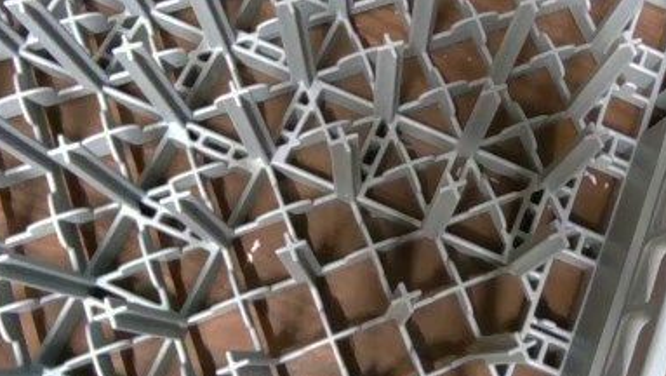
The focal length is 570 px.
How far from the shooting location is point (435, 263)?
325 millimetres

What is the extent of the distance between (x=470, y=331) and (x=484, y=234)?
5.8 cm

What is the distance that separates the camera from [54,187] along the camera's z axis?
0.344 m

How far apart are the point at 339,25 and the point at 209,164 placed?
11.9 cm

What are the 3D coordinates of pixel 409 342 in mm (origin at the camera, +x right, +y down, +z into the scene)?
(43, 86, 310)

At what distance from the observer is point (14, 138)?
30.7 centimetres

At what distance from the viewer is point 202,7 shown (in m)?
0.324

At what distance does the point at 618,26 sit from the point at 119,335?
0.340 metres

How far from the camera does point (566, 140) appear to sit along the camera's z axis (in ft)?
1.126

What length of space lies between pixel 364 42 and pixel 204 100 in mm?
106

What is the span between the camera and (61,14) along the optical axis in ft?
1.247

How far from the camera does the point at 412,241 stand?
32.9 cm

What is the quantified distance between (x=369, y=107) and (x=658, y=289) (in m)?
0.192

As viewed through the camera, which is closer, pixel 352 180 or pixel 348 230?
pixel 352 180

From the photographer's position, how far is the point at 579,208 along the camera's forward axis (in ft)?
1.078

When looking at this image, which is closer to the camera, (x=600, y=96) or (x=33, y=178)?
(x=600, y=96)

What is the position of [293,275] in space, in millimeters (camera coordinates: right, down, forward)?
(-21, 49, 319)

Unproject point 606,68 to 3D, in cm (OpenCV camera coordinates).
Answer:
(14.7, -6.5, 28.9)

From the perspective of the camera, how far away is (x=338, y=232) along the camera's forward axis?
33.6cm

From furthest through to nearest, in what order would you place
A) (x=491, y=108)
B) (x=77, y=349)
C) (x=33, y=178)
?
(x=33, y=178) > (x=77, y=349) > (x=491, y=108)

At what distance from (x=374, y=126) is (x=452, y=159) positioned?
0.051 meters

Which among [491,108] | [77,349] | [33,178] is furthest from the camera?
[33,178]

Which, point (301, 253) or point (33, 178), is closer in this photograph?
point (301, 253)
